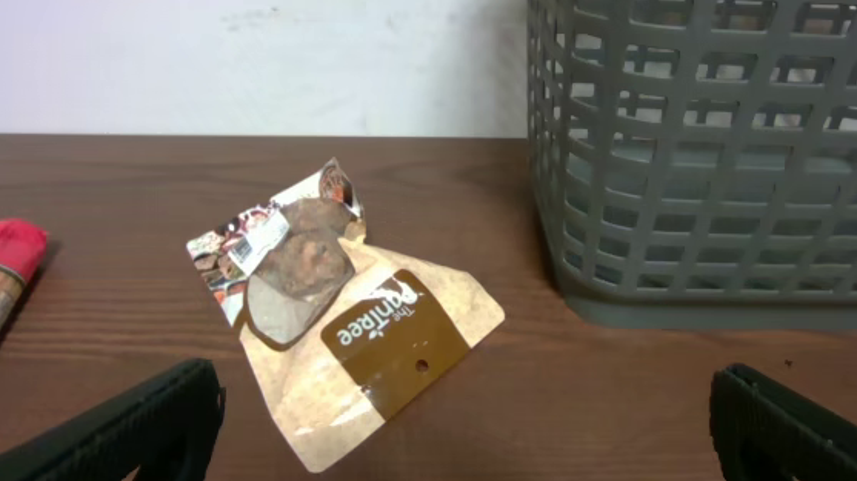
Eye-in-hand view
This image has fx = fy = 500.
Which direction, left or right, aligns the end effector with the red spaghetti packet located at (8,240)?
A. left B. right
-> A
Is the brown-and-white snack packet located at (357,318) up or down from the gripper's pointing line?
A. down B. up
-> A
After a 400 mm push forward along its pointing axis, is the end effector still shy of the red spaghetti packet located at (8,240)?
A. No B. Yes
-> A
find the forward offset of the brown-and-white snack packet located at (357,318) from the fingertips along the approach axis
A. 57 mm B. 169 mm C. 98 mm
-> B
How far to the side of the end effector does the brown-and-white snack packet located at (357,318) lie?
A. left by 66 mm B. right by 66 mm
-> A
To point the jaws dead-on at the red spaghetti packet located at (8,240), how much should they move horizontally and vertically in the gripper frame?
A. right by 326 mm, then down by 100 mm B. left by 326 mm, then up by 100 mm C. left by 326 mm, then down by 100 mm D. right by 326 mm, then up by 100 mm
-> C
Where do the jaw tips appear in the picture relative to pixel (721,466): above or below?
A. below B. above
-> B
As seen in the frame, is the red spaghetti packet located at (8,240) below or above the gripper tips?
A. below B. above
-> B
